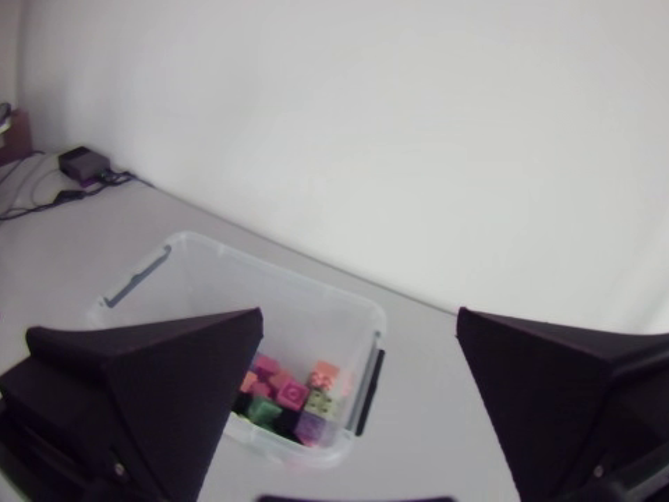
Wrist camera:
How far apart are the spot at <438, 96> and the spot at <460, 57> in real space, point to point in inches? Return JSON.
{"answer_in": 2.9}
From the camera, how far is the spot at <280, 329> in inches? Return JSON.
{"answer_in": 15.8}
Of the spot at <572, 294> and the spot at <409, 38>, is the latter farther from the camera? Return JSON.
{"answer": false}
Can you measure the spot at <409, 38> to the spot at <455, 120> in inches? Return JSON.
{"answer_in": 6.0}
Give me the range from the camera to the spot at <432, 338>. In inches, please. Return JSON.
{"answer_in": 21.5}
